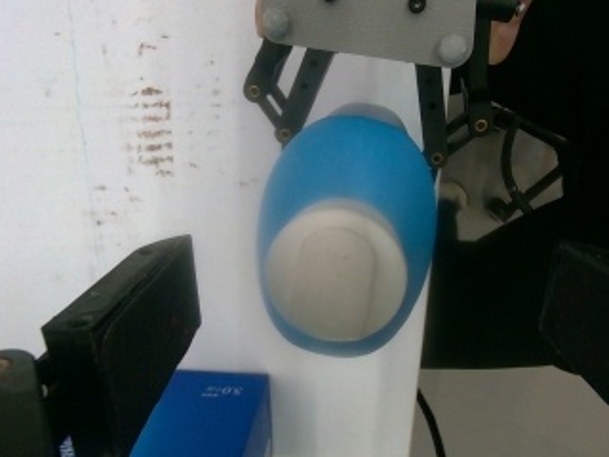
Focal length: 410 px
The point at (560,414) vs the blue carton seen at (212,412): is the first one nearer the camera? Return a boolean.
false
Compute the depth of the point at (42,157) in camera coordinates. I need it in millimetres.
approx. 368 mm
Tell me the distance from the viewpoint to the point at (337,231). I need it in millimetres.
approx. 101 mm
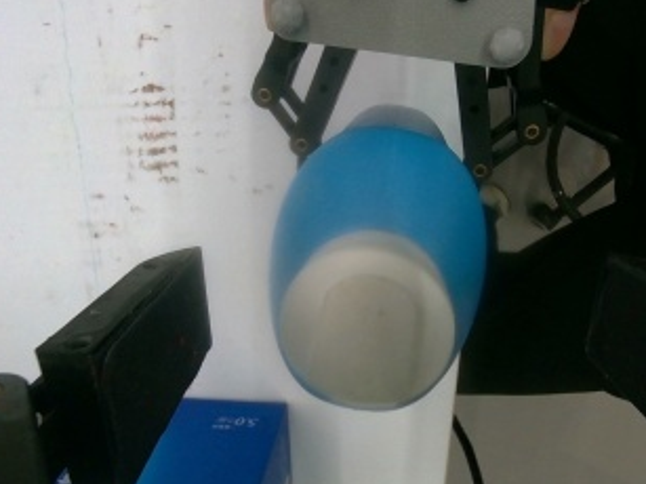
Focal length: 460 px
The point at (577,472) vs the point at (120,66): is the first one nearer the camera? Return a boolean.
false
Compute the depth of the point at (626,156) in camera coordinates. I need it in millimetres.
approx. 471 mm
Tell me the distance from the viewpoint to the point at (316,34). I need it in millimetres.
approx. 137 mm
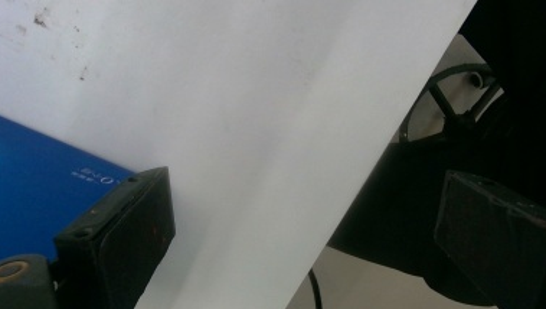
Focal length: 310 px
The point at (111,263) vs the point at (46,182): is the first one nearer the camera? Return a boolean.
true
Compute the depth of the blue box wall seen at (16,184) in camera coordinates. I need it in millimetres.
approx. 164 mm
Tell me the distance from the viewpoint to the point at (432,106). I need it in millimetres.
approx. 851 mm
